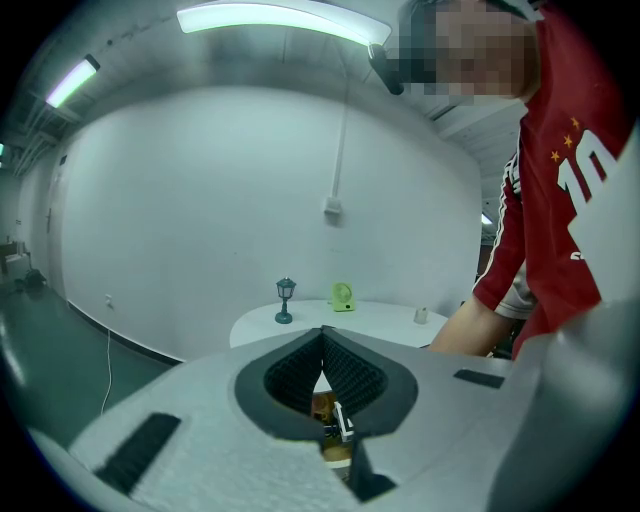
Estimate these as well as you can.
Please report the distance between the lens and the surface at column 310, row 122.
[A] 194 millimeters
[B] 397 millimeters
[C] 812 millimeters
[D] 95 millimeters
C
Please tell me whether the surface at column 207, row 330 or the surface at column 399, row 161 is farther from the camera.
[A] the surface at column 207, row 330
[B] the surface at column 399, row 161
B
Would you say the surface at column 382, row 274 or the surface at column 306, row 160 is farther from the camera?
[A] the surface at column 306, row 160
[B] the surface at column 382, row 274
B
